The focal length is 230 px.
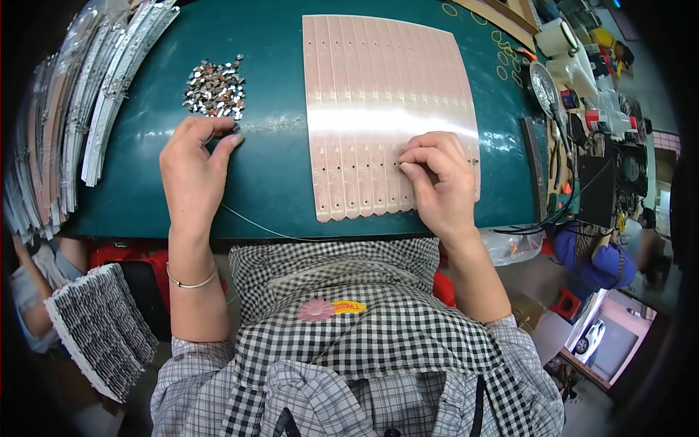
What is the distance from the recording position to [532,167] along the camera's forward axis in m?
0.313

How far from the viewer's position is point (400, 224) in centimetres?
28.6

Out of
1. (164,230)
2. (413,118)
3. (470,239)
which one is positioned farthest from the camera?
(413,118)

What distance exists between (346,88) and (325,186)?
0.121 m

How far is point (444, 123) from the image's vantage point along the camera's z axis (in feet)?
0.866

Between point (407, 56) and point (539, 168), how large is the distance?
1.059 ft

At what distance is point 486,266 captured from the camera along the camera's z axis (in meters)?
0.243

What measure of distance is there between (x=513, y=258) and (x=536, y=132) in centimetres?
38.7

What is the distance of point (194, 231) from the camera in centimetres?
17.3

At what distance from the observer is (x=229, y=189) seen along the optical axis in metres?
0.240

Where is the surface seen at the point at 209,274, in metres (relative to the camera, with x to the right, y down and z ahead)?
(-0.153, 0.067, 0.211)

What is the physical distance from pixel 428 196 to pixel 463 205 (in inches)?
1.50

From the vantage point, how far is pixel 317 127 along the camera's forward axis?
23.9 centimetres

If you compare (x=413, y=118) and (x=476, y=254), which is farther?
(x=413, y=118)

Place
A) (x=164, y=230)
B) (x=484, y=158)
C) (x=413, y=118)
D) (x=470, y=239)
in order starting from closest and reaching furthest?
(x=164, y=230) < (x=470, y=239) < (x=413, y=118) < (x=484, y=158)

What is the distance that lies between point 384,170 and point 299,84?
0.147 meters

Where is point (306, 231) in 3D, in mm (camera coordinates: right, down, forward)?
(-47, 20, 262)

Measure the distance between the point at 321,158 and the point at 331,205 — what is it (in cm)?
5.5

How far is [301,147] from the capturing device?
24.6 cm

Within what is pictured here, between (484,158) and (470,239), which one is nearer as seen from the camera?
(470,239)

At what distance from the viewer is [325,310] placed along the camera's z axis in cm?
21.6

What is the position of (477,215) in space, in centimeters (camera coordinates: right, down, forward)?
(20.3, 0.1, 30.4)
